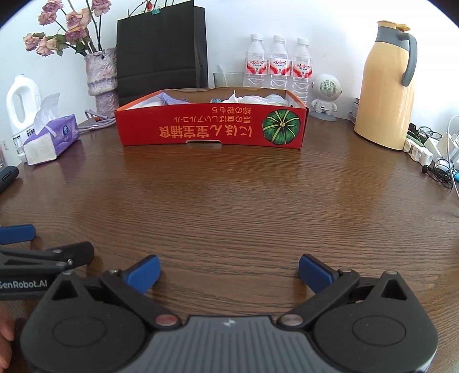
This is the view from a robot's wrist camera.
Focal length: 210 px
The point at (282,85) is 3.0in above the table.
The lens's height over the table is 5.2in.
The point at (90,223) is 0.0in above the table.
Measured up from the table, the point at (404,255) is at 0.0in.
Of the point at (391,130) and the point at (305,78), the point at (391,130) is lower.
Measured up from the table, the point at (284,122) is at 1.7in.
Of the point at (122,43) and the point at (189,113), the point at (122,43) is higher.
